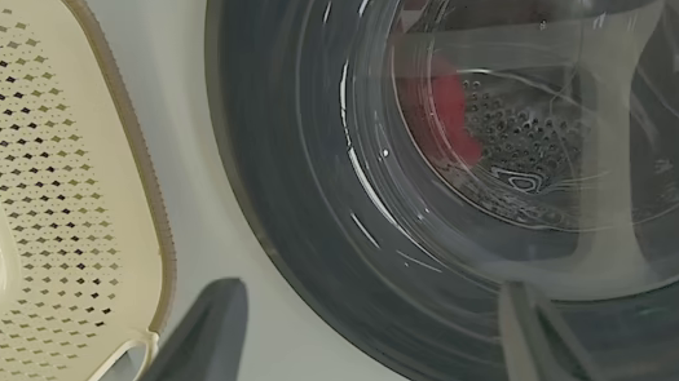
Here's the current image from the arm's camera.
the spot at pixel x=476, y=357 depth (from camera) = 46 cm
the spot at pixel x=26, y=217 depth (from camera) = 48 cm
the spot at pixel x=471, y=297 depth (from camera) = 47 cm
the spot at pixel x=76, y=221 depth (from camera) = 48 cm
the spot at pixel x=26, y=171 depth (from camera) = 47 cm
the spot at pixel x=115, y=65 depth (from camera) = 45 cm
